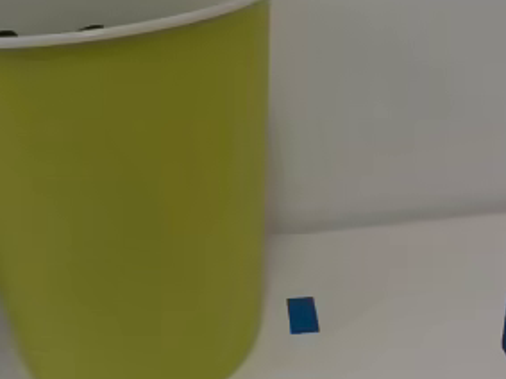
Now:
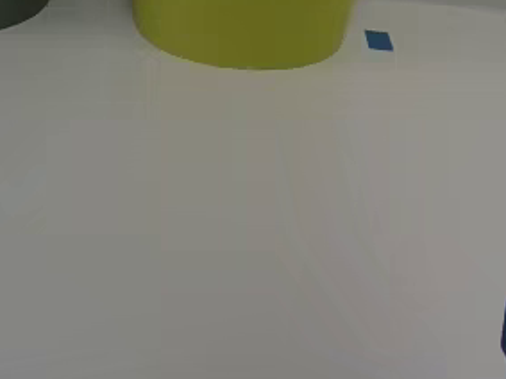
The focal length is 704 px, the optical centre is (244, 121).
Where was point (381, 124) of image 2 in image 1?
out of view
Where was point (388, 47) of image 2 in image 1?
[313, 324]
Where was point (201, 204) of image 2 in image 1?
out of view
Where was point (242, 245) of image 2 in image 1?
out of view
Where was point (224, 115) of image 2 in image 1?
out of view
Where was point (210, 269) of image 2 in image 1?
out of view
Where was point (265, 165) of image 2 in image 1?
out of view
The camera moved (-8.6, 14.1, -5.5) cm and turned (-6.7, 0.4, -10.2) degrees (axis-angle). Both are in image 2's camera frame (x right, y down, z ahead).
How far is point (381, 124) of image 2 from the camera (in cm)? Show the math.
Same point in image 1: out of view, so can't triangulate
Depth by eye ≈ 42.1 cm
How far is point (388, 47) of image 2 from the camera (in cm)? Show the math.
Same point in image 1: (313, 324)
Lens distortion: small
Corrected for the turn = (313, 324) rotated by (6.7, -0.4, 10.2) degrees = (277, 246)
Shift in y = 246 - 47 = 199 px
Pixels from centre = 246 - 121 = 125 px
Depth = (focal length · move down - pixels from centre · move ahead) / shift = (704 · 14.1 - 125 · (-5.5)) / 199 = (9926.4 - (-687.5)) / 199 = 10613.9 / 199 = 53.3 cm
